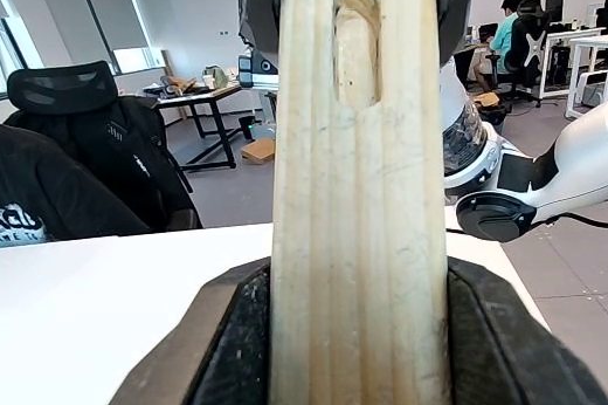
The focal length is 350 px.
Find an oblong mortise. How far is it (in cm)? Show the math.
Location: (356, 5)
Edges: (333, 45), (378, 45)
Apparent size = 378 - 333 = 45 px
True size ≈ 1.2 cm
Distance = focal length · true size / apparent size = 350 · 1.2 / 45 = 9.3 cm
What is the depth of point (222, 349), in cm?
6.1
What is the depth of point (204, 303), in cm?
6.9
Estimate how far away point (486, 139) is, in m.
0.321
